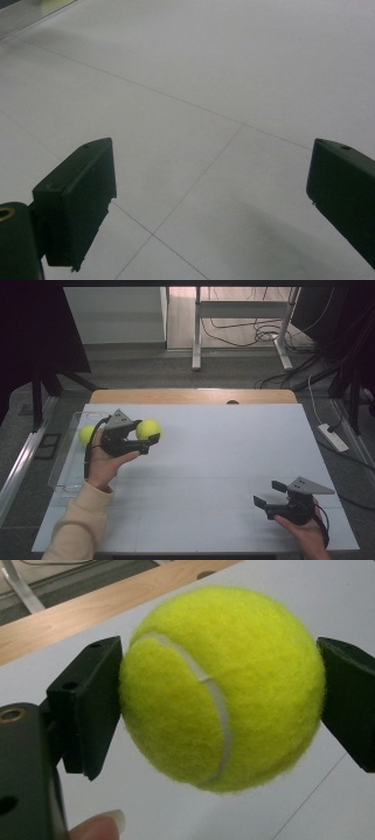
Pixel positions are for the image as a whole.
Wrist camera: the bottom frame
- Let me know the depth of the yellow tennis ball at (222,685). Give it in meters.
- 0.079 m
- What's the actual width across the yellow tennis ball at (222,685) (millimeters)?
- 68 mm
